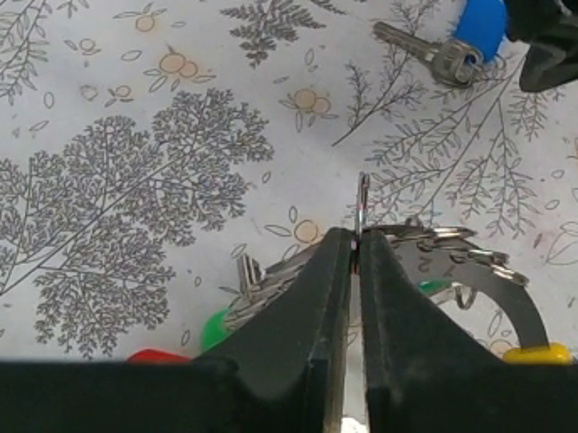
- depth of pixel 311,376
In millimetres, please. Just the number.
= 72
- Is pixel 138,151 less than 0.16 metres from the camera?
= No.
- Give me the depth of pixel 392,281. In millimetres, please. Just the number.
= 109
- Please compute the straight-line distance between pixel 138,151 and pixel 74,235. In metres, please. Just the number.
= 0.041
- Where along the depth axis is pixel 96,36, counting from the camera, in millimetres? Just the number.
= 290
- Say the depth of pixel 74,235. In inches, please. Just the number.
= 10.2
